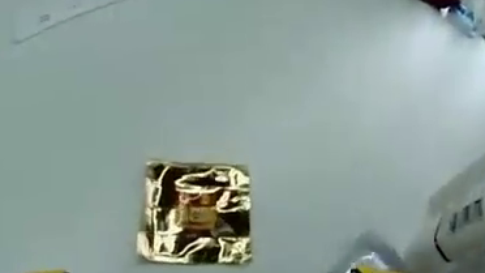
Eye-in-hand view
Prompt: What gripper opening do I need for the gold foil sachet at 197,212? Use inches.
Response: 2.4 inches wide.

